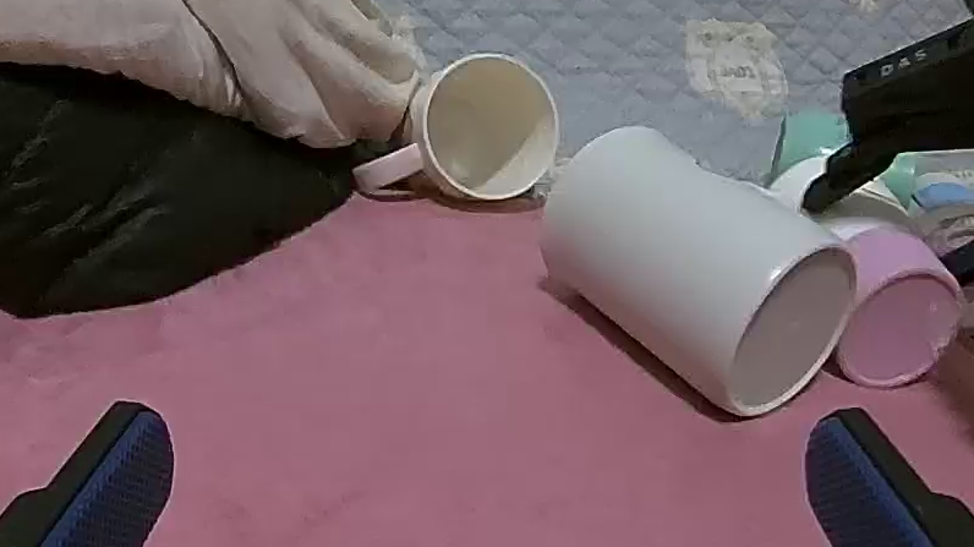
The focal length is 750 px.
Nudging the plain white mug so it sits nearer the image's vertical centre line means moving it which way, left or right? left
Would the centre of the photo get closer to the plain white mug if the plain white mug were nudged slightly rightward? no
